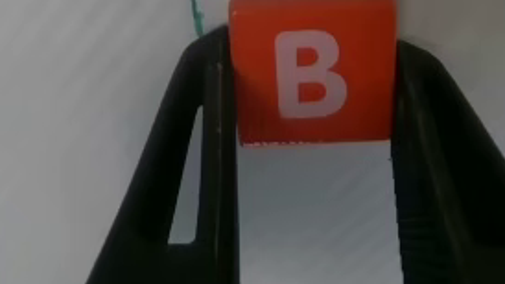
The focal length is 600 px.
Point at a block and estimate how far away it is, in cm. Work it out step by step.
Pixel: (314, 26)
Edge pixels: (232, 63), (394, 58)
Size in the image = √((394 - 232)² + (63 - 58)²) = 162 px
Real size ≈ 2.9 cm
Depth = focal length × real size / size in the image = 600 × 2.9 / 162 = 10.7 cm
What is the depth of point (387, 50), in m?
0.108
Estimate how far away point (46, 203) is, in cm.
14.1
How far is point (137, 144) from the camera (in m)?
0.134
